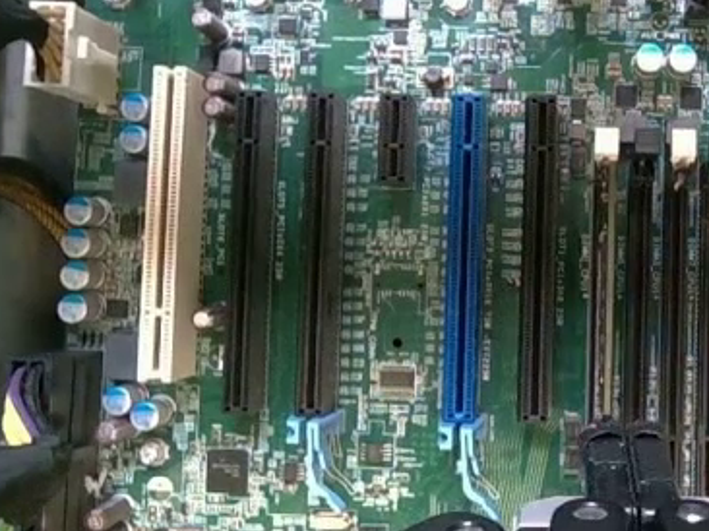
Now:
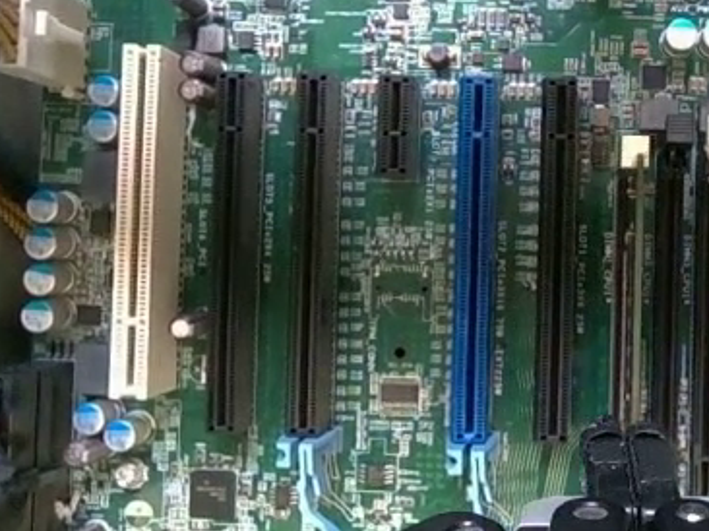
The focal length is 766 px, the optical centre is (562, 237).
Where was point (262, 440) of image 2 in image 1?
[272, 422]
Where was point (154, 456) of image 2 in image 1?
[174, 436]
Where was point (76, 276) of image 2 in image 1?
[106, 273]
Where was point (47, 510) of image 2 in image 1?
[78, 484]
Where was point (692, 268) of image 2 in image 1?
[660, 266]
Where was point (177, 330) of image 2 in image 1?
[198, 321]
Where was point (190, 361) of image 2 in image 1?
[208, 350]
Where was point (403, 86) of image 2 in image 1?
[402, 103]
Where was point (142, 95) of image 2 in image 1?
[170, 112]
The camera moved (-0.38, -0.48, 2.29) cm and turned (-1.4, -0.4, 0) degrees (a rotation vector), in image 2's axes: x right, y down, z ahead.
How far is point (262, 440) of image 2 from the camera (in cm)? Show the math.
Match in image 1: (272, 422)
Lens distortion: small
Corrected for the turn = (272, 422) rotated by (1.4, 0.4, 0) degrees = (280, 402)
Disparity in y = 402 - 440 = -38 px
Pixels from centre = 402 - 237 = 165 px
Depth = (focal length * move down - pixels from centre * move ahead) / disparity = (766 * (-0.48) - 165 * 2.29) / (-38) = (-367.68 - 377.85) / (-38) = -745.53 / (-38) = 19.6 cm
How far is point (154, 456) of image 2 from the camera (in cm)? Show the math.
Match in image 1: (174, 436)
Lens distortion: small
Corrected for the turn = (174, 436) rotated by (1.4, 0.4, 0) degrees = (183, 415)
Disparity in y = 415 - 456 = -41 px
Pixels from centre = 415 - 237 = 178 px
Depth = (focal length * move down - pixels from centre * move ahead) / disparity = (766 * (-0.48) - 178 * 2.29) / (-41) = (-367.68 - 407.62) / (-41) = -775.3 / (-41) = 18.9 cm
